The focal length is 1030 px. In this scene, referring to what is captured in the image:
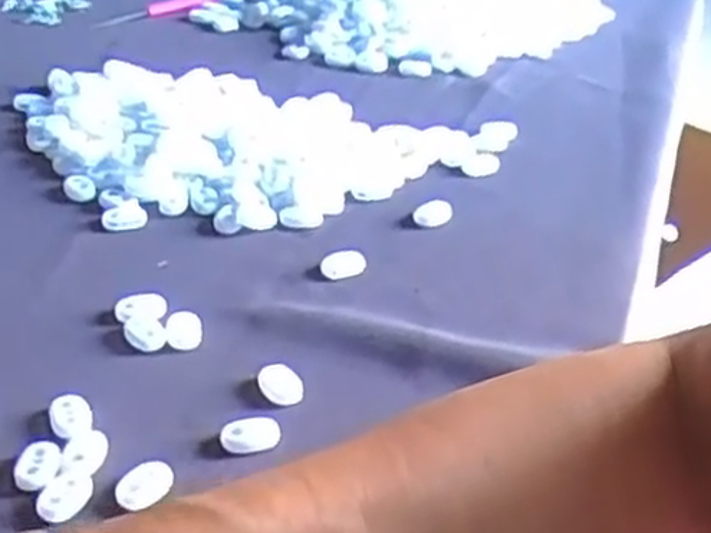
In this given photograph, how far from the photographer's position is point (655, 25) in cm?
84.7

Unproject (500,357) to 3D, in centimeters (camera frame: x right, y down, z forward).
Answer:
(6.5, 4.1, 46.0)

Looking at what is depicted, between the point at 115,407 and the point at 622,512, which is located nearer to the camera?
the point at 622,512

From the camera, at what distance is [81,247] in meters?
0.53

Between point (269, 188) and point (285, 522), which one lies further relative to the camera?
point (269, 188)

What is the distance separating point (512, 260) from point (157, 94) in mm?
258

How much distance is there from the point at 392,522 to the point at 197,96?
16.29 inches

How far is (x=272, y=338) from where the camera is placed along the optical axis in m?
0.46

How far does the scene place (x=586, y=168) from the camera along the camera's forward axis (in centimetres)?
62.0

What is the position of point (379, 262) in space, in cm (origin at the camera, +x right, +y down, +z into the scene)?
(1.2, -0.2, 52.4)

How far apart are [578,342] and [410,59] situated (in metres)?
0.33

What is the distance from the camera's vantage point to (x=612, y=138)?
65.6 centimetres

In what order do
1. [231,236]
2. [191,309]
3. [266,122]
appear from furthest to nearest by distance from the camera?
[266,122] → [231,236] → [191,309]

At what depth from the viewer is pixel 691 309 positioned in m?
2.73

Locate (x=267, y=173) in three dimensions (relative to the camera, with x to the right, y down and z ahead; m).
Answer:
(-0.049, -0.052, 0.577)

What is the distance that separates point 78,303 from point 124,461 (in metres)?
0.12

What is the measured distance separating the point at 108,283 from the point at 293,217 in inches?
4.23

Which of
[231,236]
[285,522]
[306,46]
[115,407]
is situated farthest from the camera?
[306,46]

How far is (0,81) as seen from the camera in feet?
2.24

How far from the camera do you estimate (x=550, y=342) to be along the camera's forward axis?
48.0 centimetres

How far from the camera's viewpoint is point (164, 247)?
525mm

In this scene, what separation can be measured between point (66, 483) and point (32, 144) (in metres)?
0.29
